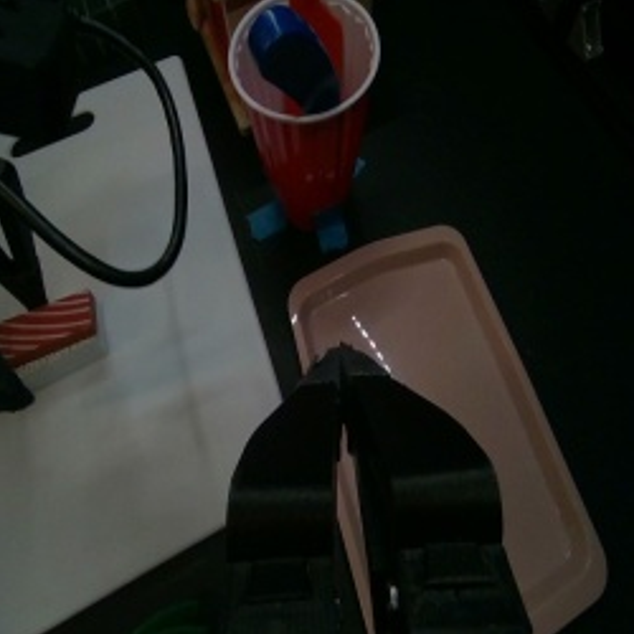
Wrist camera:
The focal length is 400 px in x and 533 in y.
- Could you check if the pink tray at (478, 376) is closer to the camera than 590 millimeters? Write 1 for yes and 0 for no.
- 1
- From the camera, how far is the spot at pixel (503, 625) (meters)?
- Somewhere near 0.064 meters.
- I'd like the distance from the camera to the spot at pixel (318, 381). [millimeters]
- I'd say 112 millimeters.
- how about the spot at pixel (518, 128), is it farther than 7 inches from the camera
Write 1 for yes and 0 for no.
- 1
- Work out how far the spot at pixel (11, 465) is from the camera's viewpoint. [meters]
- I'd say 0.288 meters.
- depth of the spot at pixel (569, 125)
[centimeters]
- 39.0 centimeters or so.
